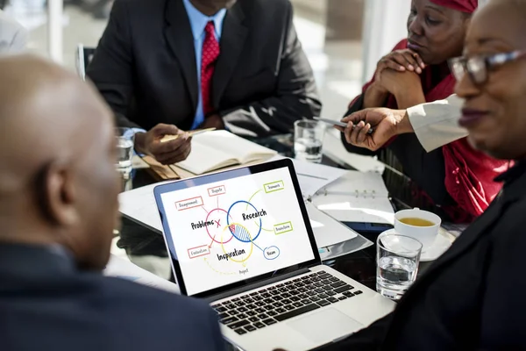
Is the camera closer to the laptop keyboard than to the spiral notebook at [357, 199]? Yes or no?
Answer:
yes
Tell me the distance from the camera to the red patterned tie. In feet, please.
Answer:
approximately 10.3 feet
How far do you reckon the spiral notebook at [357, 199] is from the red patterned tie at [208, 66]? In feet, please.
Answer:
approximately 2.7 feet
